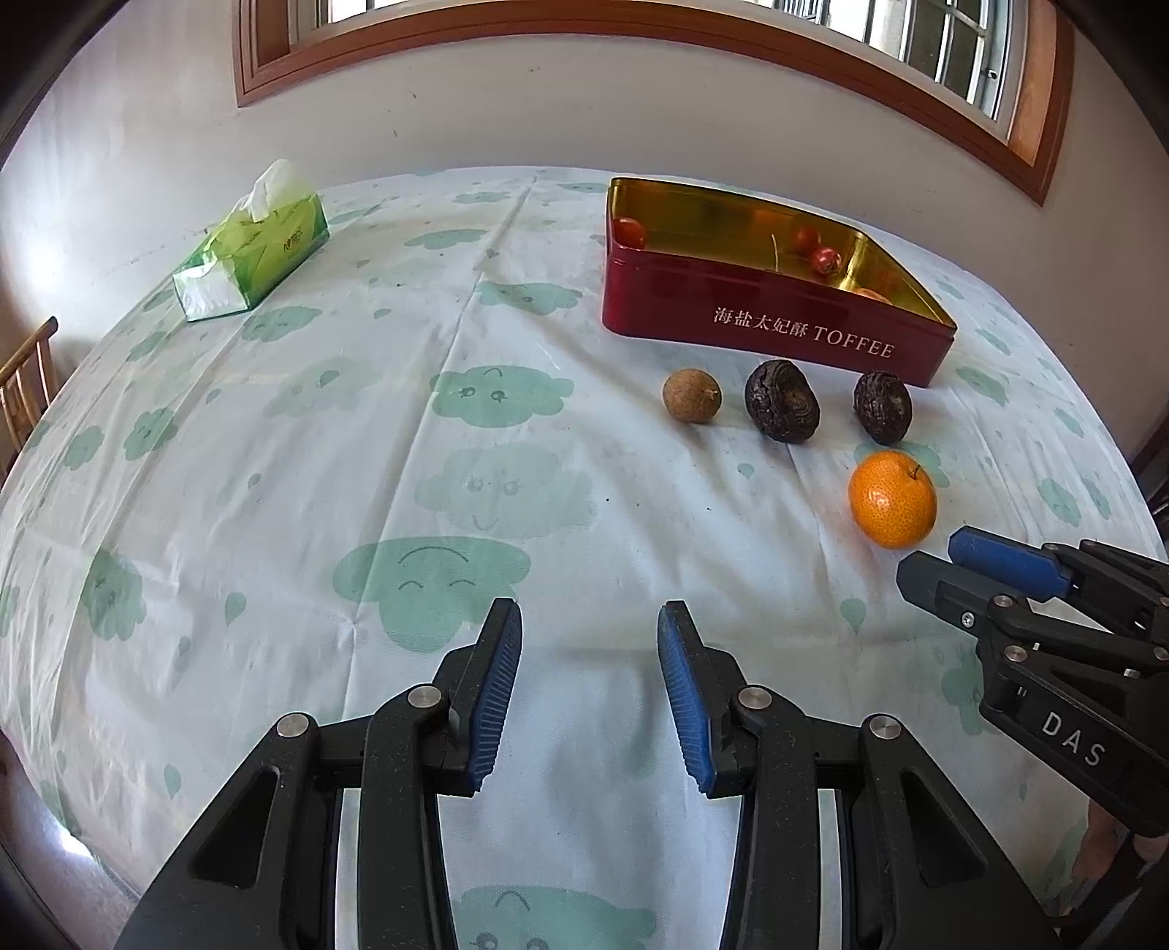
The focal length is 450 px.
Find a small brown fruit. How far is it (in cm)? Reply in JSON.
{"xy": [692, 394], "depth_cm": 18.2}
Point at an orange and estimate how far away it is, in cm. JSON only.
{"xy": [890, 489], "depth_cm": 14.8}
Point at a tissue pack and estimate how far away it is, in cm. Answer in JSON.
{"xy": [274, 229], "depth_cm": 25.5}
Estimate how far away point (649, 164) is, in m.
0.553
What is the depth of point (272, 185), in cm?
24.2
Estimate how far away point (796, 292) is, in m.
0.204
